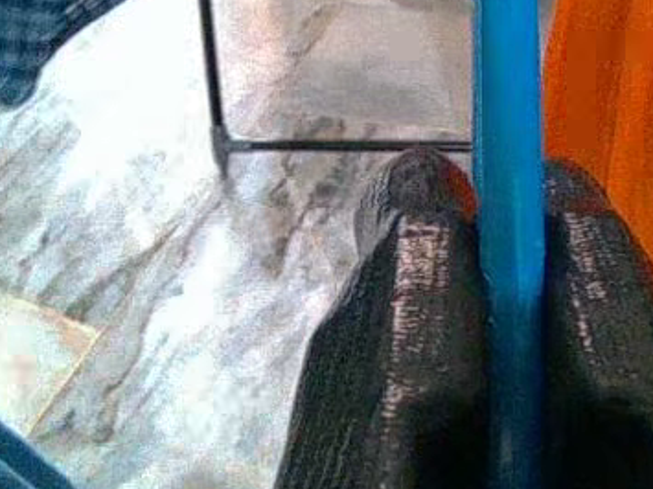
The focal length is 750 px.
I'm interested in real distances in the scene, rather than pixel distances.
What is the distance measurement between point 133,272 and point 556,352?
952 millimetres

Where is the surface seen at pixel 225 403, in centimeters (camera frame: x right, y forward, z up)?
(-10.9, 86.9, -17.3)

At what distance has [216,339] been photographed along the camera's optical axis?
916 millimetres

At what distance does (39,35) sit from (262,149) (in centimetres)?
66.2

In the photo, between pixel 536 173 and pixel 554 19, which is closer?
pixel 536 173

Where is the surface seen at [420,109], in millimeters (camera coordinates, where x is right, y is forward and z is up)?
(143, 1130, 208)

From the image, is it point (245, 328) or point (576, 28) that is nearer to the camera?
point (576, 28)

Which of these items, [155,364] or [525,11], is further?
[155,364]

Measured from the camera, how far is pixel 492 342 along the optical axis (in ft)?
0.221

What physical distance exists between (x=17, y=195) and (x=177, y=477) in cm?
47.1

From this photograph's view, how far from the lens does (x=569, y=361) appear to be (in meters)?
0.060

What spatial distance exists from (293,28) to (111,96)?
31.5cm

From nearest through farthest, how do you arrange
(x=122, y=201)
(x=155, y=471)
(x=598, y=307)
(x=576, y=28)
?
(x=598, y=307)
(x=576, y=28)
(x=155, y=471)
(x=122, y=201)

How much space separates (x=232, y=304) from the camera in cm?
94.4

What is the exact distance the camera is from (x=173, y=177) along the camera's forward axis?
1.073 meters

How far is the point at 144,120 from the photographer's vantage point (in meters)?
1.142

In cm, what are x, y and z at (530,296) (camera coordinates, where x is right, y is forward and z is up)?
(1.9, 6.8, -0.5)

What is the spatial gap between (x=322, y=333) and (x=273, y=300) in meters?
0.880

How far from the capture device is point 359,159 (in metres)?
1.071

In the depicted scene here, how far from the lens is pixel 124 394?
0.885 meters

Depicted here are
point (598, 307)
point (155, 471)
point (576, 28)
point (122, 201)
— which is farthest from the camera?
point (122, 201)

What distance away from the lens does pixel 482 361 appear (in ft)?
0.206

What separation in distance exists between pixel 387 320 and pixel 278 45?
1225 mm
